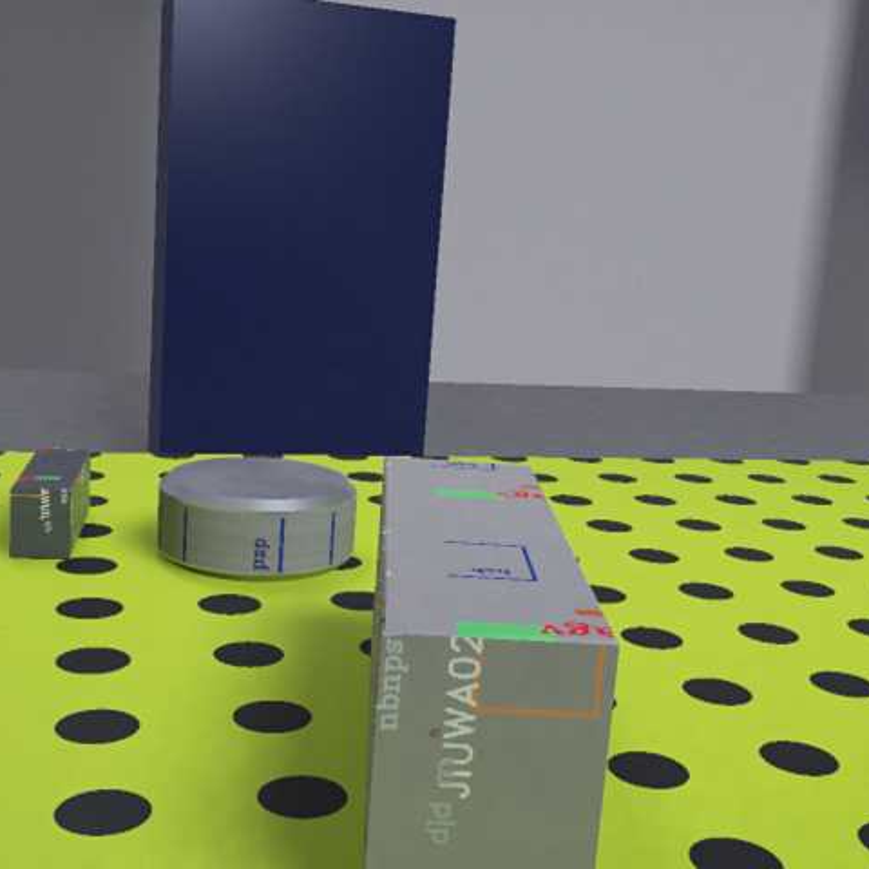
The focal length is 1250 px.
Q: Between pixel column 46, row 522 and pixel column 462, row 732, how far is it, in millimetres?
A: 301
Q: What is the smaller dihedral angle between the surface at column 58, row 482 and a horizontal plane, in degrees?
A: 2
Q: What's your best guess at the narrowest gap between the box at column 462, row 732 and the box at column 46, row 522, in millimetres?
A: 153
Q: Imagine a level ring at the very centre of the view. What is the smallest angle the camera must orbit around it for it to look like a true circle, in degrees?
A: 79
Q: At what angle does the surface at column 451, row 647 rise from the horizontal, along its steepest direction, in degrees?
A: 90
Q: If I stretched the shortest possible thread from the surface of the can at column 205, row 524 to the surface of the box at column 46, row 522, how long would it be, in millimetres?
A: 34
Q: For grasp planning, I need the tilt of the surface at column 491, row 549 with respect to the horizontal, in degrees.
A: 0
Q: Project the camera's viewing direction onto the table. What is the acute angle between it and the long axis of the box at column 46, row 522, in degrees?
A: 10
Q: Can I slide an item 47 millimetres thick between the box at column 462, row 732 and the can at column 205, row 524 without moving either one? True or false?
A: True.
